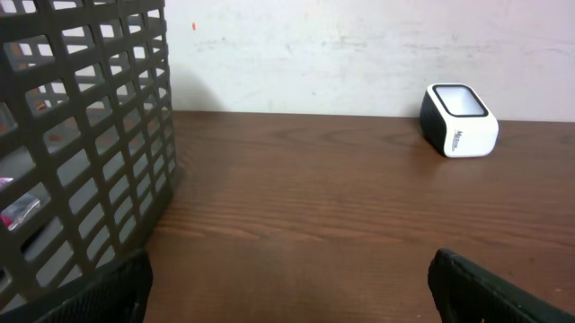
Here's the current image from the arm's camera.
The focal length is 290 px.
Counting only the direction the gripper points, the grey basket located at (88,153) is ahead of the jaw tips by 10 centimetres.
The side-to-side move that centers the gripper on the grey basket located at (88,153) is 13 centimetres left.
